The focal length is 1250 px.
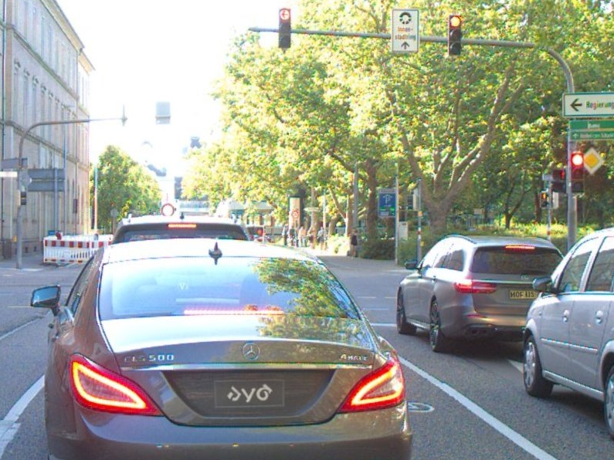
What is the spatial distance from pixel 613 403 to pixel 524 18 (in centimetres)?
3787

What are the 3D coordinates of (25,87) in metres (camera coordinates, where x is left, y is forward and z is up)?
(14.03, 61.47, 6.77)

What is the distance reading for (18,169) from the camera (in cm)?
5847

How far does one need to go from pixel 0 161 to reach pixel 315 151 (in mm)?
24003

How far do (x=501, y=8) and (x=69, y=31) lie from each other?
3610 cm

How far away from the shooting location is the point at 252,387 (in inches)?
226

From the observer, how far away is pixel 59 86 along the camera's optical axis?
7530 centimetres

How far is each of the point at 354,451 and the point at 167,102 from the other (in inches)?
1685

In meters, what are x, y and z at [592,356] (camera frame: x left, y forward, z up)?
(-2.33, 10.37, -0.99)

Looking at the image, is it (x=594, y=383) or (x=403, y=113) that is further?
(x=403, y=113)

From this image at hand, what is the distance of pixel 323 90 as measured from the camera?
216 ft

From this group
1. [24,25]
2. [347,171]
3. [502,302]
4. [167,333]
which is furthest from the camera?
[347,171]

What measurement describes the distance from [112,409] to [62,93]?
239 ft

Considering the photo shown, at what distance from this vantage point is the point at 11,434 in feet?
30.6

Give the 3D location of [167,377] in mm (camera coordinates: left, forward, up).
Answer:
(631, 5645, -636)

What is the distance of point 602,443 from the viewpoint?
9.41 meters

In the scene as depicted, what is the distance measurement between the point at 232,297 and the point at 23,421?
189 inches

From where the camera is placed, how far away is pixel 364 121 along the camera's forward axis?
53227mm

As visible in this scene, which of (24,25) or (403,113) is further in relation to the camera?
(24,25)

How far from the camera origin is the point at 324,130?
6656cm

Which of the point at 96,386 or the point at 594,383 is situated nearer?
the point at 96,386

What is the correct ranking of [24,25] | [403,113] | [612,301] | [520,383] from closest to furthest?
[612,301] < [520,383] < [403,113] < [24,25]

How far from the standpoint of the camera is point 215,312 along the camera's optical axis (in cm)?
614
